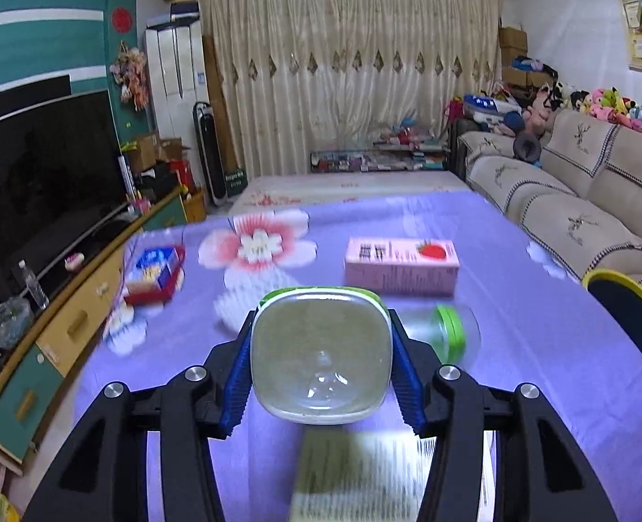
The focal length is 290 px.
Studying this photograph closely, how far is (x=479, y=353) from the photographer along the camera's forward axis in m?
0.222

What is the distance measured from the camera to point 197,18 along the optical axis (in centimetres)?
163.3

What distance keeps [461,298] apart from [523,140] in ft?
7.115

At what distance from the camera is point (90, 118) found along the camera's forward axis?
46.53 inches

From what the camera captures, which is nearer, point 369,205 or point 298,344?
point 298,344

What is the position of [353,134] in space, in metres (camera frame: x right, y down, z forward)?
(0.332, -1.263, 2.666)

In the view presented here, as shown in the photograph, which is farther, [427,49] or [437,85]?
[437,85]

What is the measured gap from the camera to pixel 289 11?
1.900 m

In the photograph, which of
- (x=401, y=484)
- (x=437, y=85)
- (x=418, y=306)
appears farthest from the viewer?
(x=437, y=85)

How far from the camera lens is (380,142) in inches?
99.39

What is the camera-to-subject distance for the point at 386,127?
2.601 m

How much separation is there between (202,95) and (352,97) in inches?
55.90

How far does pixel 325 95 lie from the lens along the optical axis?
244.6 cm

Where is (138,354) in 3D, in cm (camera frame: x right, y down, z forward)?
(-18.9, 9.9, 24.1)

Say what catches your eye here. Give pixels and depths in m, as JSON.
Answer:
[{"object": "flat paper packet", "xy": [358, 487], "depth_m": 0.122}, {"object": "purple-clothed table", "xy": [529, 362], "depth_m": 0.201}, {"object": "pink carton", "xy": [402, 264], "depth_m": 0.284}, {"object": "green-labelled drink bottle", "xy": [321, 357], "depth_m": 0.089}]

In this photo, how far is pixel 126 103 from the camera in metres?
1.645

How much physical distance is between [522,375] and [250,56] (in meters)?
2.961

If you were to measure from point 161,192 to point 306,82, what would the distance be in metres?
1.686
